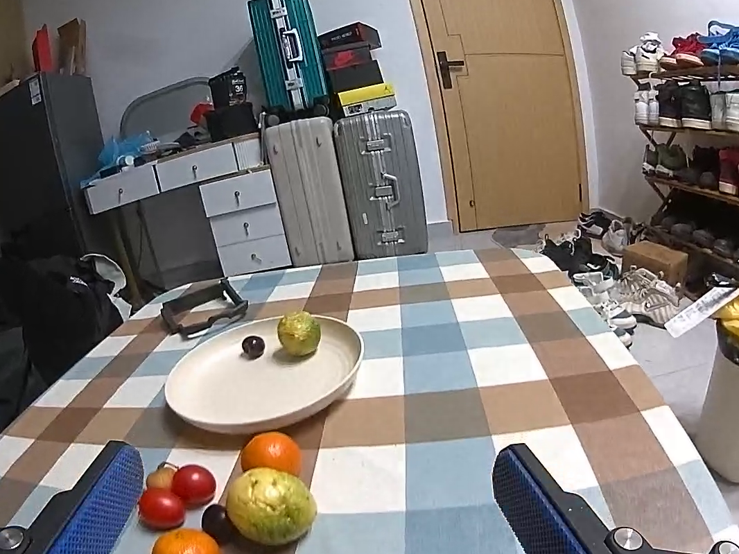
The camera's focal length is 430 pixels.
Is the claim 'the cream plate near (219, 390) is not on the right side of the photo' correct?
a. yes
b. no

a.

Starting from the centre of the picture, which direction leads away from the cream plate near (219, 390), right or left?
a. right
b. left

a.

